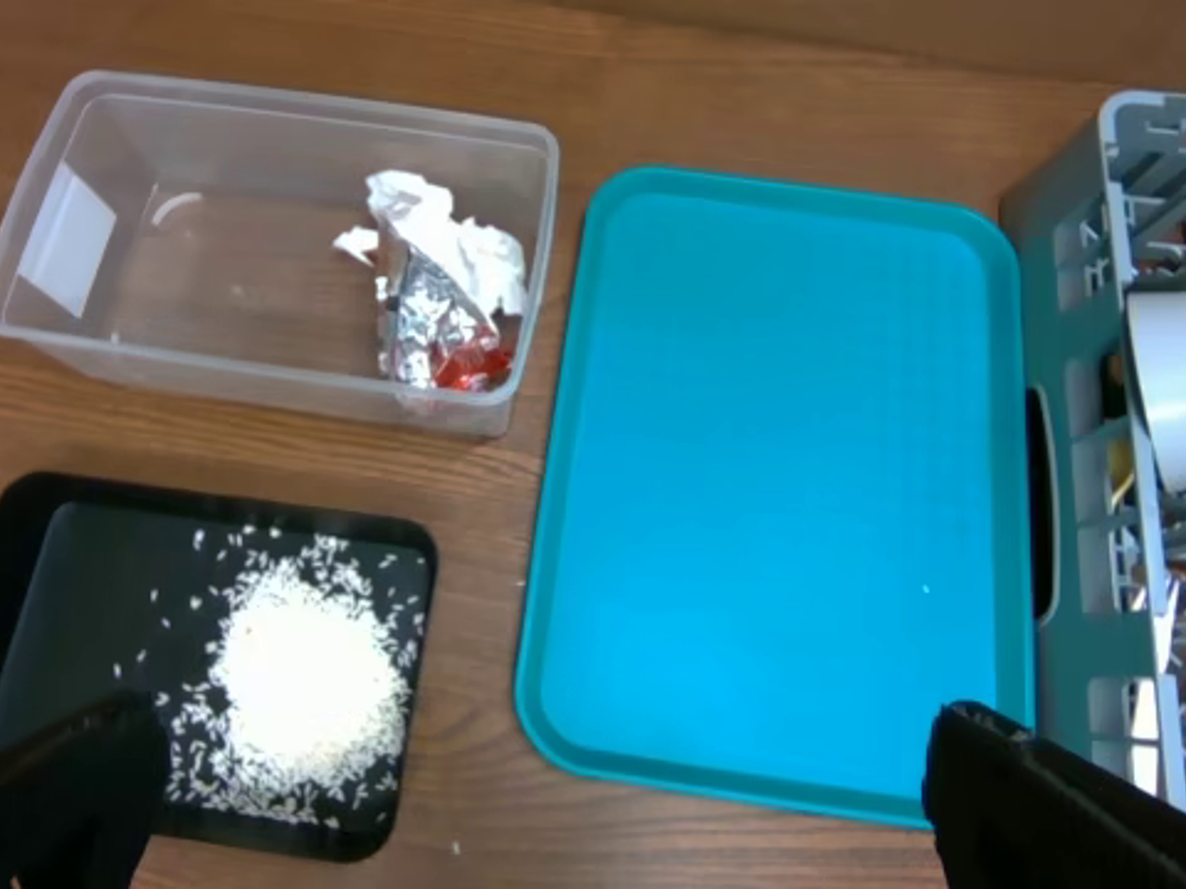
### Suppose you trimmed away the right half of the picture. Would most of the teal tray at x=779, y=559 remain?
No.

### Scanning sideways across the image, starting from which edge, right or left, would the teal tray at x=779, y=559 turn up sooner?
Right.

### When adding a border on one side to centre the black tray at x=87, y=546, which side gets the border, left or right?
Left.

